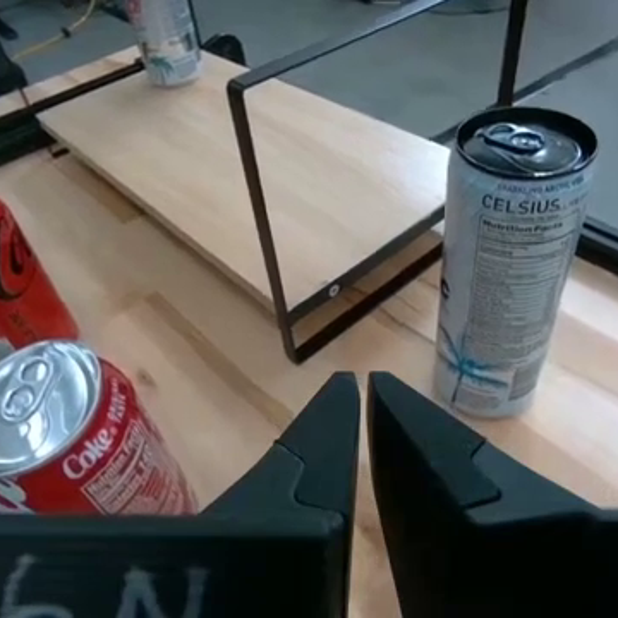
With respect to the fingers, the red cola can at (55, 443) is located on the left.
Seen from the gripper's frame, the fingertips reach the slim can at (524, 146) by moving 2.7in to the right, 1.5in up and 5.0in forward.
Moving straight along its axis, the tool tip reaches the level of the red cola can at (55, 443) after 2.3in.
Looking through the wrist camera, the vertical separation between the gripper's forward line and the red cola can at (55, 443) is 2.0in down.
